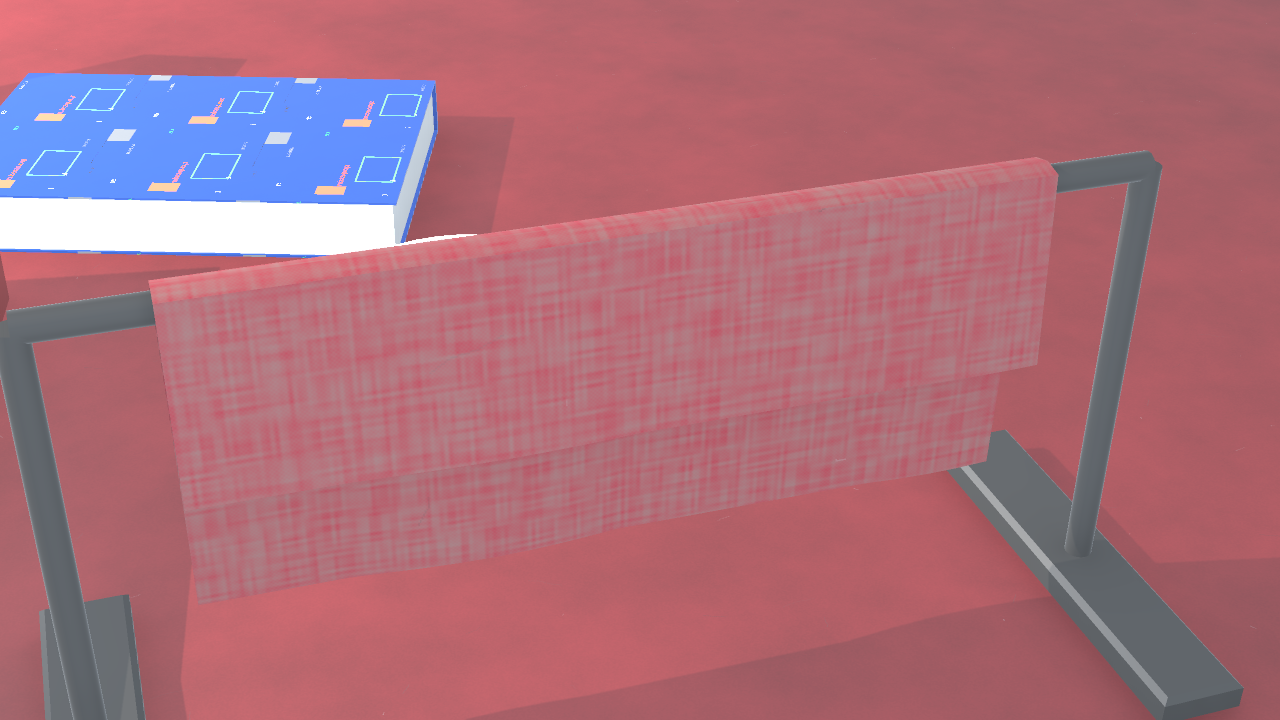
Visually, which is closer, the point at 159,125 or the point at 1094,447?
the point at 1094,447

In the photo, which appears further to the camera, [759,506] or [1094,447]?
[759,506]

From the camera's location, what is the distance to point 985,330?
547mm

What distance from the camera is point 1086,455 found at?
0.60 m

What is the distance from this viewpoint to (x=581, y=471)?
550 millimetres

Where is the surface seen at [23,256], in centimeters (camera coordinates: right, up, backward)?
(-29.8, 5.0, -83.5)

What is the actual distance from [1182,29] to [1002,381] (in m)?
0.47

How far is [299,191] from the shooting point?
83.1 centimetres

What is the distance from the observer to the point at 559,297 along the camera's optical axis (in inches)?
19.41

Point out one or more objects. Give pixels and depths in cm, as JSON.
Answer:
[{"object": "book", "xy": [212, 164], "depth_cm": 85.6}]

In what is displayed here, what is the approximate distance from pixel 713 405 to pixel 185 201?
1.285ft

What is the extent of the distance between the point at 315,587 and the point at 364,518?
0.327 ft

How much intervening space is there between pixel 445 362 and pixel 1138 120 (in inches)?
24.48

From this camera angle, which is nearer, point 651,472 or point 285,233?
point 651,472

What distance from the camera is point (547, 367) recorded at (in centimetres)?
50.2

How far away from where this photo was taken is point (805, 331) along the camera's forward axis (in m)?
0.53

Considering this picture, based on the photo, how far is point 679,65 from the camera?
1056 mm

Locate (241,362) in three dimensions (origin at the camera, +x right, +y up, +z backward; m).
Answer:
(-0.109, -0.001, -0.471)
